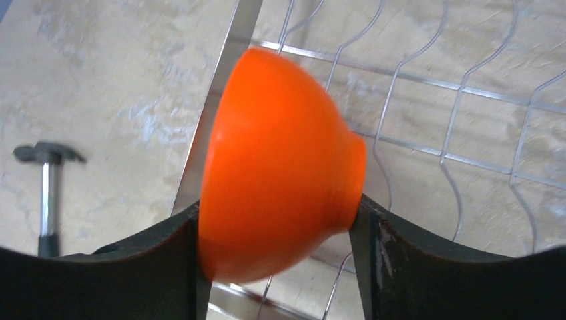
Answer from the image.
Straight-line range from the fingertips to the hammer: 249 millimeters.
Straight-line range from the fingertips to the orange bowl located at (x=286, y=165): 52 millimeters.
